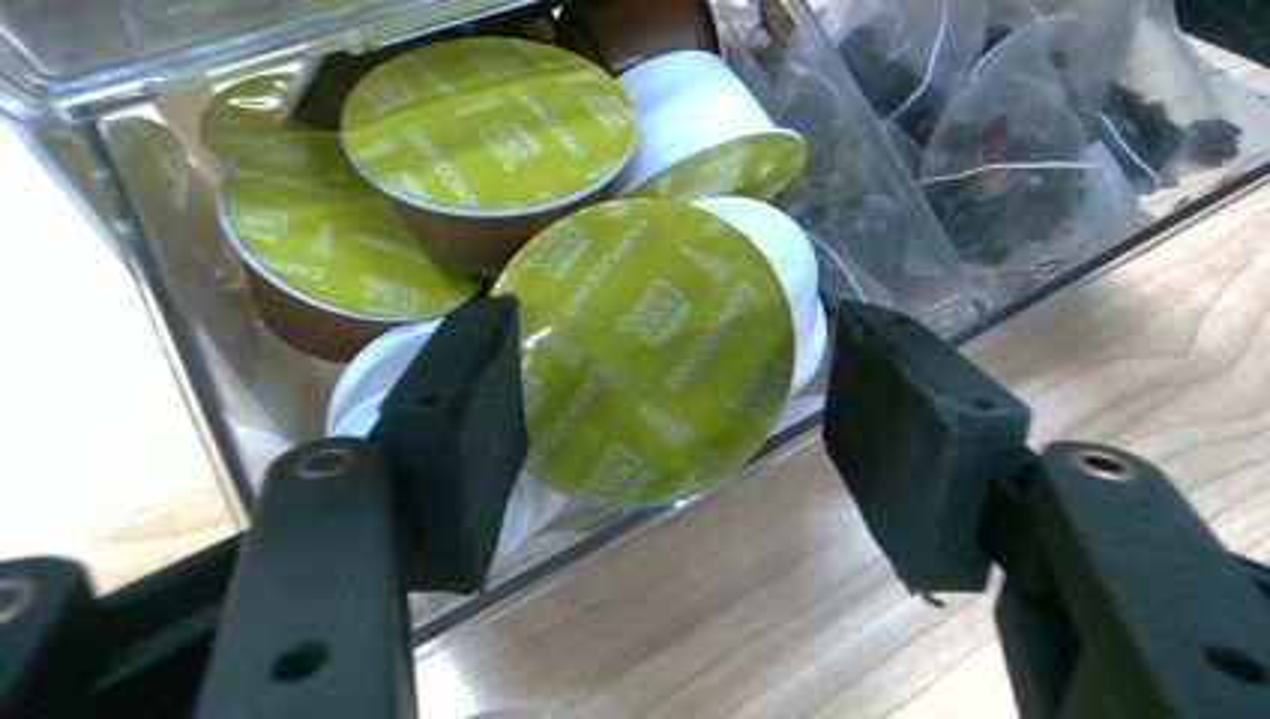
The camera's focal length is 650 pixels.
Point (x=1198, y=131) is 6.4 cm above the table.
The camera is 17.3 cm above the table.
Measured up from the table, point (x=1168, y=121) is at 6.5 cm.
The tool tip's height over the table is 9.0 cm.
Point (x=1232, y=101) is 6.9 cm above the table.
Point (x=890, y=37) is 7.9 cm above the table.
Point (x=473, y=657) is 0.0 cm above the table.
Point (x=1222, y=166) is 6.0 cm above the table.
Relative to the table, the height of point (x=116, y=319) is 0.0 cm.
